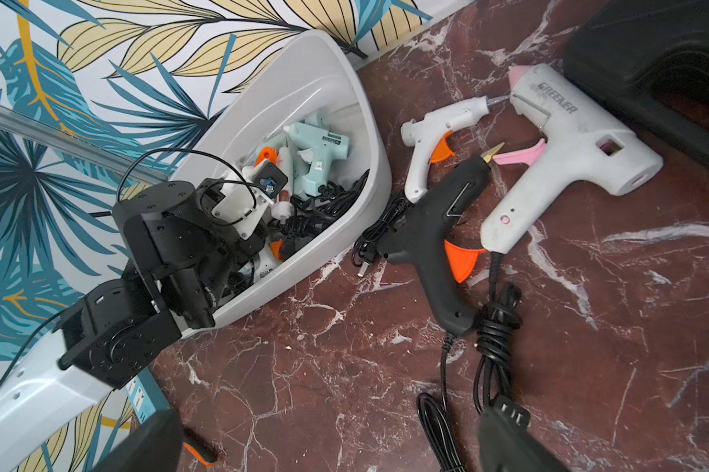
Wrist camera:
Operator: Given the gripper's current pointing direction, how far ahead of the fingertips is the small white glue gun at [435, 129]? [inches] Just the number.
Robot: 13.7
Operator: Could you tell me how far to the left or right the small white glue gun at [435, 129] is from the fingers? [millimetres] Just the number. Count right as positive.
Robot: 130
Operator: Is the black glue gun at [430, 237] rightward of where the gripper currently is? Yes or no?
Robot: Yes.
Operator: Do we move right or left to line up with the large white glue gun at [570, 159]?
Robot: right
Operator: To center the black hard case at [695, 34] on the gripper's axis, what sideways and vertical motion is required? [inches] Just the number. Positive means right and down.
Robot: (10.5, -4.3)
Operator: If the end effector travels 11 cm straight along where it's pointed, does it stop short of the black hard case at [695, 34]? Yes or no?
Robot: Yes.
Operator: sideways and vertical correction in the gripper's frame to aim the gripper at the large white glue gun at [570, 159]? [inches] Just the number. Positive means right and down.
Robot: (8.6, -0.8)
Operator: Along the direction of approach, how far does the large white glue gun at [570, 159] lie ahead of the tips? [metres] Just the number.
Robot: 0.230
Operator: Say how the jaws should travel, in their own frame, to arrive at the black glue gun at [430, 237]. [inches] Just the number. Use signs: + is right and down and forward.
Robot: (4.5, 2.6, 10.2)
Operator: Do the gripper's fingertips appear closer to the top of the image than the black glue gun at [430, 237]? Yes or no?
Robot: No.
